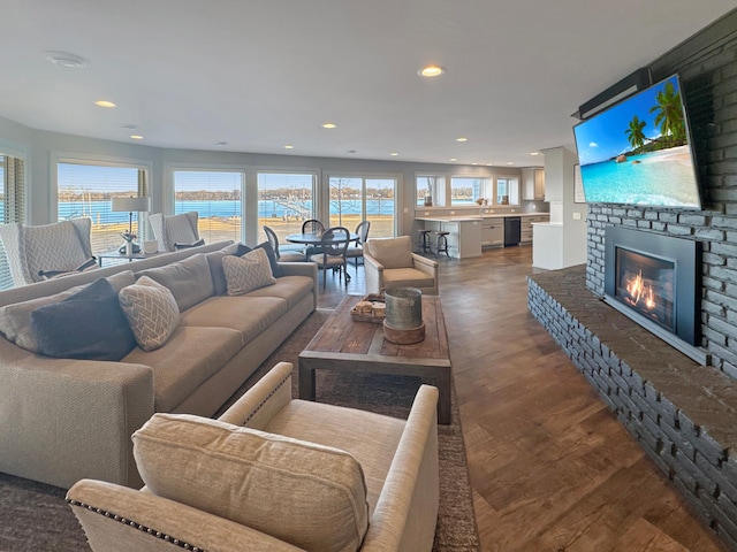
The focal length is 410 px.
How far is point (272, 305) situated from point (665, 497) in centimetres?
274

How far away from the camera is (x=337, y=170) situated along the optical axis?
875cm

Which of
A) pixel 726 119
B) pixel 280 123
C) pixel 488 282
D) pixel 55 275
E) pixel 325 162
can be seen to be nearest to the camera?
pixel 726 119

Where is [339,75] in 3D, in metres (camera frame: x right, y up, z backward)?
(-0.22, 1.53, -3.09)

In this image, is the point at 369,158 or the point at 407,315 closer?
the point at 407,315

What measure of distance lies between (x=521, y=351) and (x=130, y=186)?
656cm

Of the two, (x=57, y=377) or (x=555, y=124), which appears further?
(x=555, y=124)

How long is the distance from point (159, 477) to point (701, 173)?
2.92 metres

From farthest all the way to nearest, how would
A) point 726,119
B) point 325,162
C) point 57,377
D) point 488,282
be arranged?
1. point 325,162
2. point 488,282
3. point 726,119
4. point 57,377

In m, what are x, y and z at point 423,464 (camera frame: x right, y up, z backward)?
(0.16, -0.56, -1.22)

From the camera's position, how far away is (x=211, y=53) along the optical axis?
8.61 feet

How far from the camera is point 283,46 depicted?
2.52 m

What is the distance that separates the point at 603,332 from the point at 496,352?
35.3 inches

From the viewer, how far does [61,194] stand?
5613 millimetres

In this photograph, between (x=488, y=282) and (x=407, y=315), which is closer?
(x=407, y=315)

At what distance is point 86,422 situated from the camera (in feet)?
5.68

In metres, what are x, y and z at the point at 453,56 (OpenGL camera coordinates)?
(0.56, 1.46, -2.70)

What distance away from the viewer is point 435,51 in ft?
8.55

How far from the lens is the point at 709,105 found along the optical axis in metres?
2.28

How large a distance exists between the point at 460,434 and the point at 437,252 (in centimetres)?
771

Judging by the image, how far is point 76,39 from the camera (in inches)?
95.3

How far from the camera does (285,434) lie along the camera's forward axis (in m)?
1.53

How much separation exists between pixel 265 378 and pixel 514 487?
123 cm
